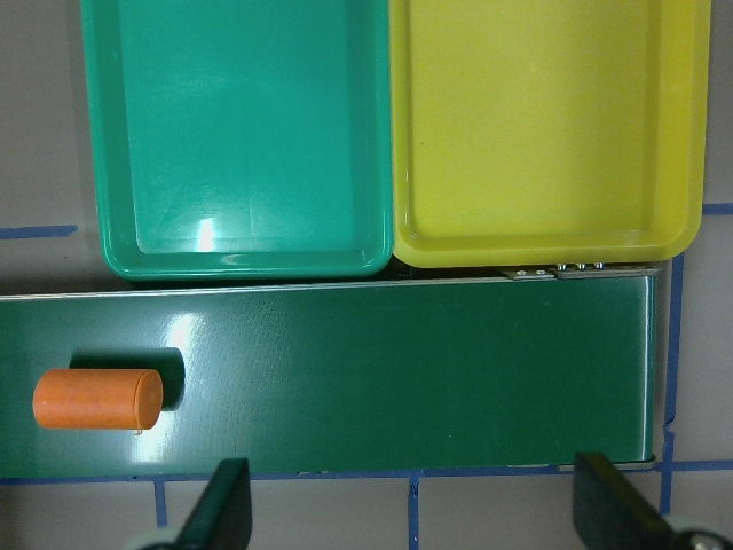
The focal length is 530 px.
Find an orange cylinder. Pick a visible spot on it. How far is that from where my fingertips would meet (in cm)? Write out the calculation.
Where the fingertips would meet: pixel (408, 466), depth ≈ 16.0 cm
Orange cylinder: pixel (72, 398), depth ≈ 40.2 cm
Ahead = object depth − fingertip depth = 40.2 − 16.0 = 24.2 cm
Right of the fingertips ≈ -23.6 cm
Down from the fingertips ≈ 3.6 cm
Distance = √(ahead² + right² + down²) = √(24.2² + (-23.6)² + 3.6²) = 34.0 cm
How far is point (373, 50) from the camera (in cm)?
43.3
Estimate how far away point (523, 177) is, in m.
0.465
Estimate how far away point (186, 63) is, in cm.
45.9
